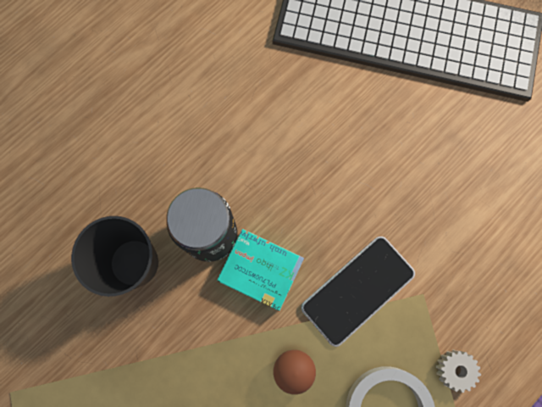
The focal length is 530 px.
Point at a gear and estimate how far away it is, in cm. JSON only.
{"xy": [466, 370], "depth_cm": 63.7}
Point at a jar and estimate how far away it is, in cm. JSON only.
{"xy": [201, 224], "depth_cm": 55.7}
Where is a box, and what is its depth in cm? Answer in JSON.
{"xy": [260, 270], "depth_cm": 65.0}
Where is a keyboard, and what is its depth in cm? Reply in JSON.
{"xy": [423, 39], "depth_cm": 72.2}
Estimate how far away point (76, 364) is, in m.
0.652
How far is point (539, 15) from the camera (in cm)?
73.4
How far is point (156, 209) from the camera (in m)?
0.690
